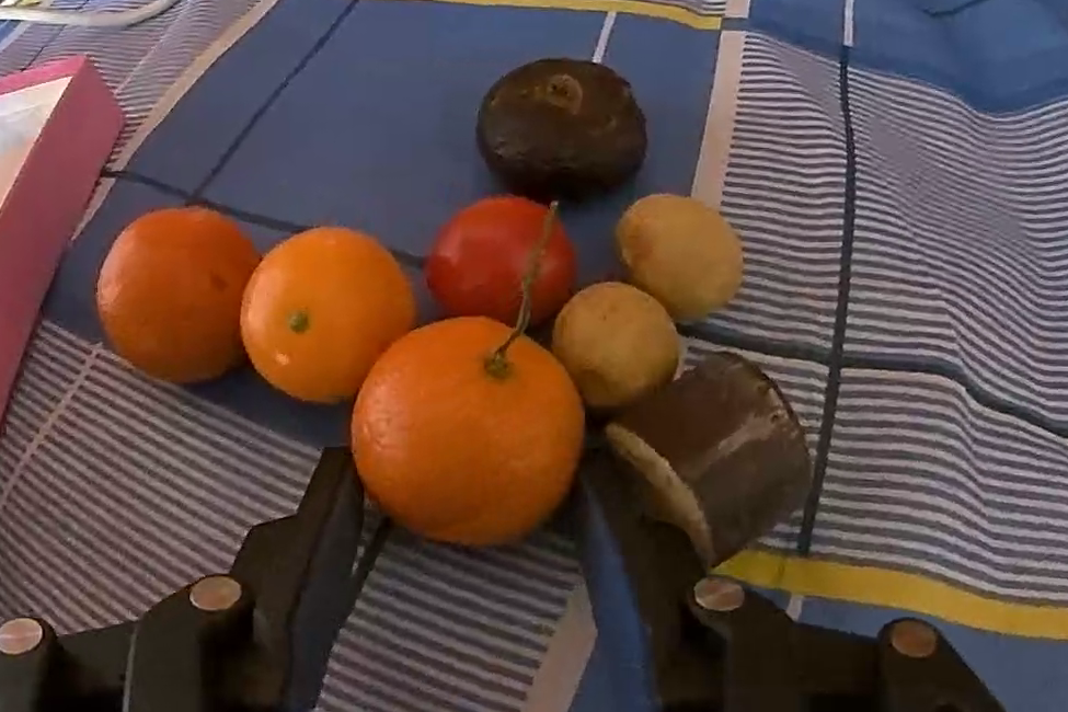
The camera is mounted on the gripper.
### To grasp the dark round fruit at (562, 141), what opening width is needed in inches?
1.7

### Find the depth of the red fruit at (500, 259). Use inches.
5.3

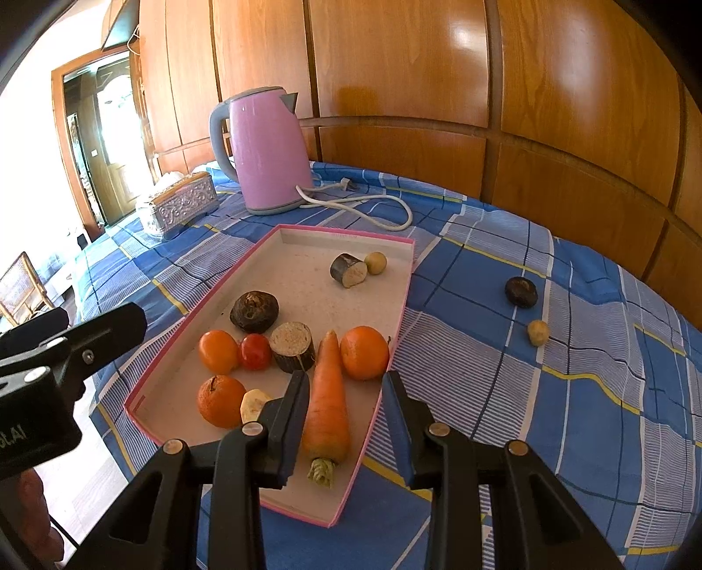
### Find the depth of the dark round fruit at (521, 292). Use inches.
10.3

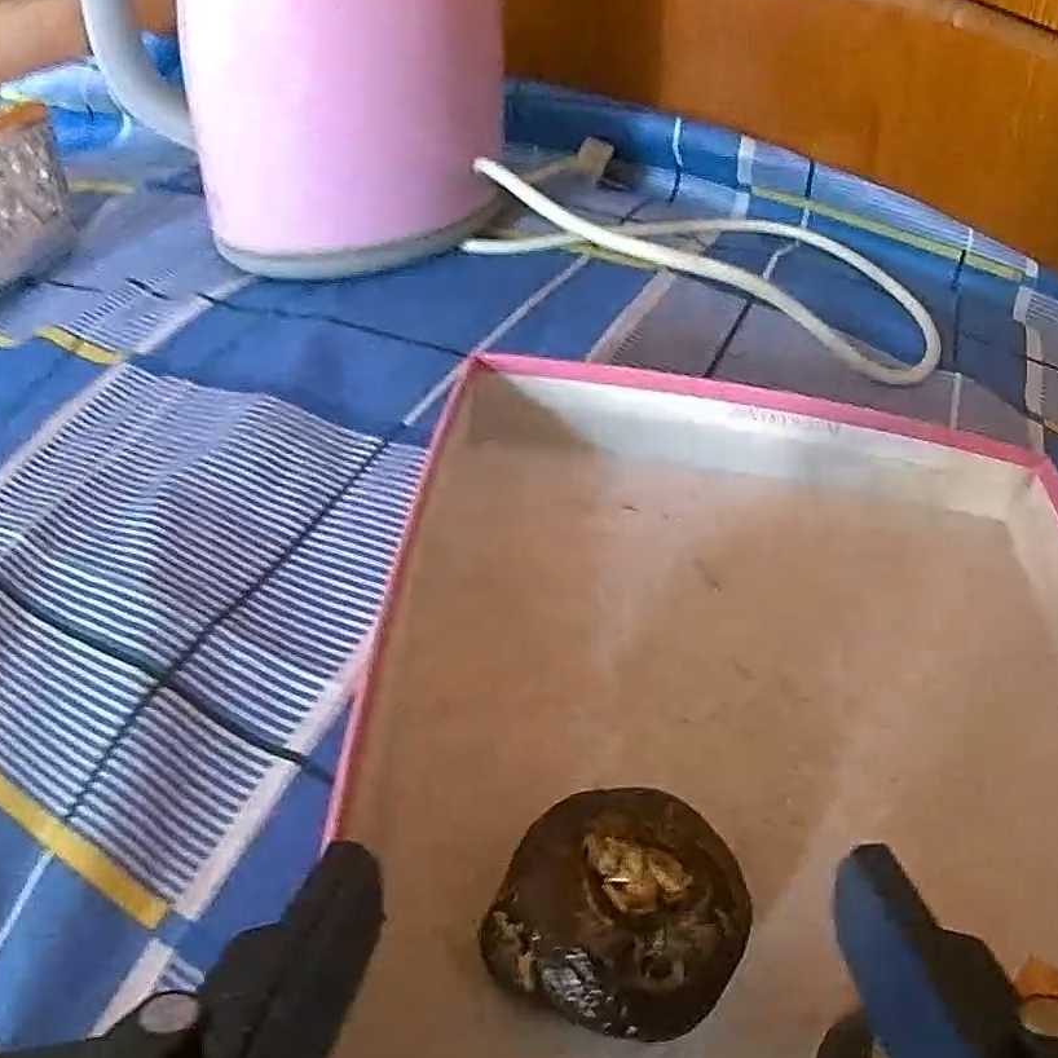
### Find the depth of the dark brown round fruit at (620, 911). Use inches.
5.1

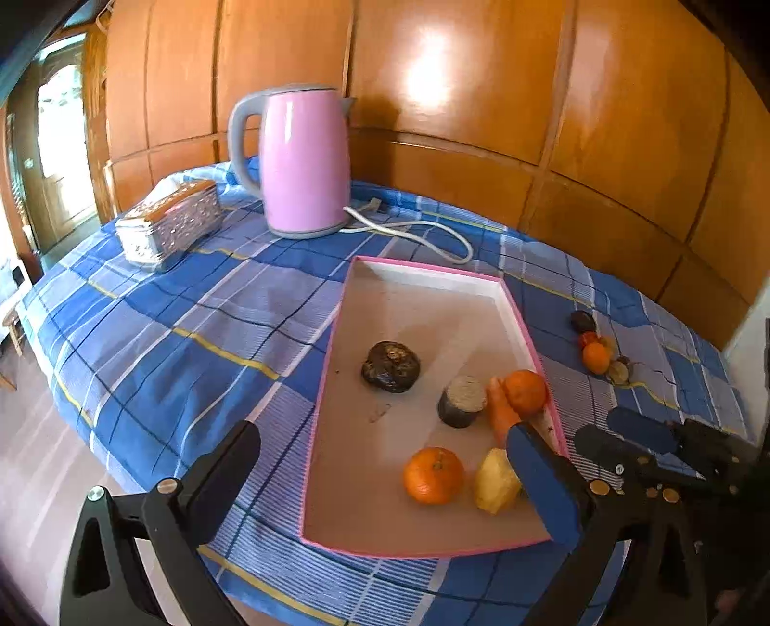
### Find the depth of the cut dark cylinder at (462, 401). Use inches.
8.4

